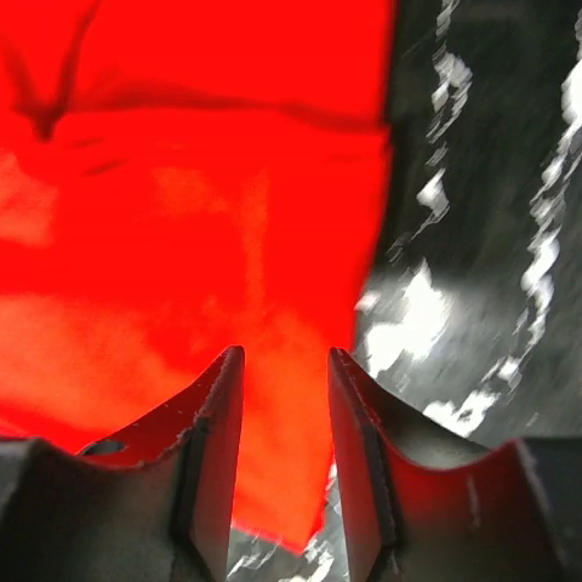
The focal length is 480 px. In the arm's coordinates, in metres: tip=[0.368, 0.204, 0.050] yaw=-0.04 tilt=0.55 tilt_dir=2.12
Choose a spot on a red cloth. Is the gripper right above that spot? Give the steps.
Red cloth: at (141, 184)
Going straight down, the gripper lands at: (315, 310)
Gap right in the image: about -0.068 m
Gap up in the image: about 0.044 m
Image right, in the arm's axes = (cos(yaw), sin(yaw)) = (cos(-0.04), sin(-0.04)) = (0.999, -0.040)
Image up, in the arm's axes = (-sin(yaw), cos(yaw)) = (0.040, 0.999)
Move = gap right * image right + gap up * image up = -0.068 * (0.999, -0.040) + 0.044 * (0.040, 0.999) = (-0.066, 0.047) m
Target = tip + move = (0.368, 0.204) + (-0.066, 0.047) = (0.302, 0.251) m
Length of the move = sqrt((-0.066)^2 + 0.047^2) = 0.081 m
Lined up (within 0.02 m)? 0.081 >= 0.02, so no
